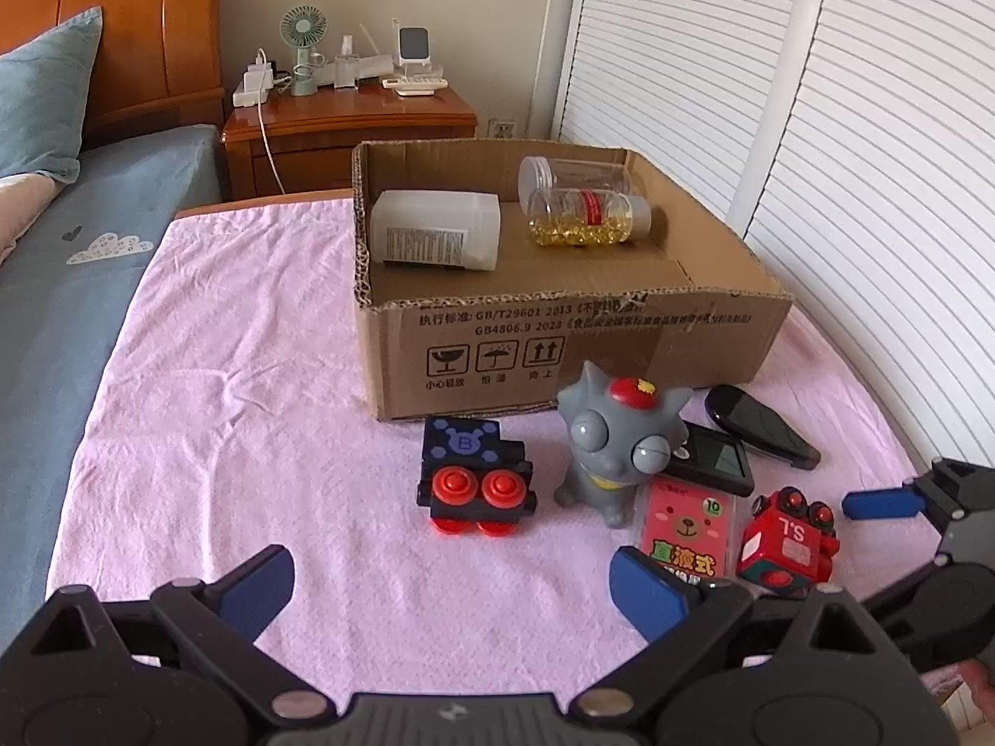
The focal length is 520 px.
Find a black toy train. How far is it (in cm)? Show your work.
Pixel: (472, 476)
Opposite edges: (420, 472), (529, 481)
Size in the image = sqrt((529 - 420)^2 + (481 - 472)^2) = 109 px
True size ≈ 4.8 cm
Depth = focal length * true size / size in the image = 520 * 4.8 / 109 = 22.9 cm
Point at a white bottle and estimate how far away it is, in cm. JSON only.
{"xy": [437, 227], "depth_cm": 31.0}
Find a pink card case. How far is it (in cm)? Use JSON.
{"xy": [685, 525], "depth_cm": 23.3}
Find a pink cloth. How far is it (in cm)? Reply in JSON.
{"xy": [236, 379], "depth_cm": 28.7}
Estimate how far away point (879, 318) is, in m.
0.45
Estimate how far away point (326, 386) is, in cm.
29.0
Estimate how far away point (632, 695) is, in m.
0.06
